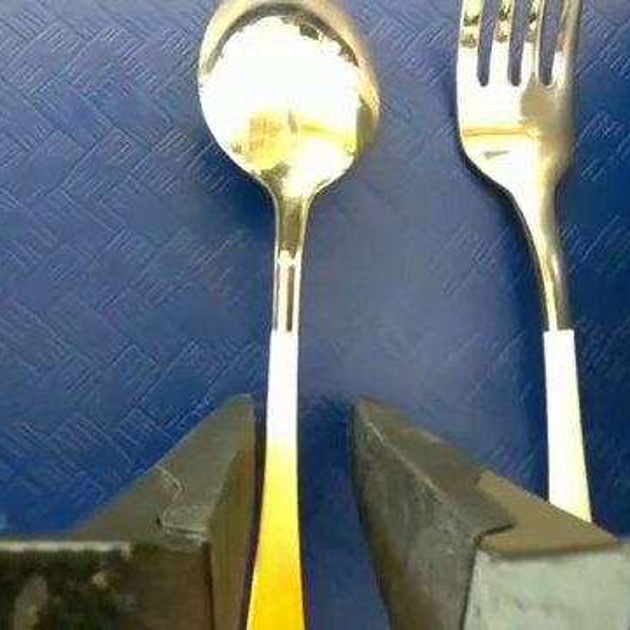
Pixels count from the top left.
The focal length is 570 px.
axial distance tip to the spoon (cm)	1.3
the spoon side-to-side offset from the jaws (cm; positive means right)	-0.4
gripper-frame up/down to the spoon (cm; use signs: + is down)	-6.2
wrist cam up-down from the gripper axis to the fork (cm; positive means down)	-5.6
